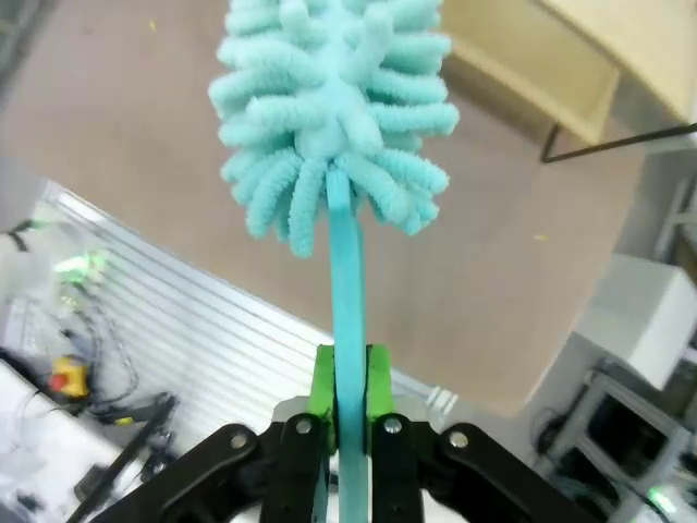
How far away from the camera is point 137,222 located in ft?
1.966

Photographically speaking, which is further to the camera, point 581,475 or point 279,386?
point 581,475

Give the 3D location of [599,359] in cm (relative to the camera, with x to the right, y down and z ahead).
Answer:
(118.0, 41.9, 155.3)

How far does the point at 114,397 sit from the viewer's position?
0.789 meters

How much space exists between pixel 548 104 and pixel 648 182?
1551mm

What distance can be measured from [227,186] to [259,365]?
382 millimetres

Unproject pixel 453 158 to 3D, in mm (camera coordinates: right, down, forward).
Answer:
(166, -175, 589)

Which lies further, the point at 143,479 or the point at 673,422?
the point at 673,422

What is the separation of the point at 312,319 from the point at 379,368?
50.6cm

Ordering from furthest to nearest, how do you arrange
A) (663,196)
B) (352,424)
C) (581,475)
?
(663,196), (581,475), (352,424)

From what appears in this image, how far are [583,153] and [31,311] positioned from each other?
3.878ft

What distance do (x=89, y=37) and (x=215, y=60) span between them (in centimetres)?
29.6

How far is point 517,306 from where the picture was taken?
62.4cm

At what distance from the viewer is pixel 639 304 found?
117.6 centimetres

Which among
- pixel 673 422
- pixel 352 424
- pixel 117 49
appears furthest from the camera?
pixel 673 422

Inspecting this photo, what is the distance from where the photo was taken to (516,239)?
0.607 metres

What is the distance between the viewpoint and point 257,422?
2.629 ft

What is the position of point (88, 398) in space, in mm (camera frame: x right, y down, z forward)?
(-628, 312, 774)

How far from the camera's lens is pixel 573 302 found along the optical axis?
2.046 feet

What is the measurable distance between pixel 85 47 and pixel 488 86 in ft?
2.446

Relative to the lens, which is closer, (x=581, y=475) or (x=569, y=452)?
(x=581, y=475)

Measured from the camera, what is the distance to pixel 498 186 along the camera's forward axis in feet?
1.952

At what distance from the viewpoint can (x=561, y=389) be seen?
1575mm
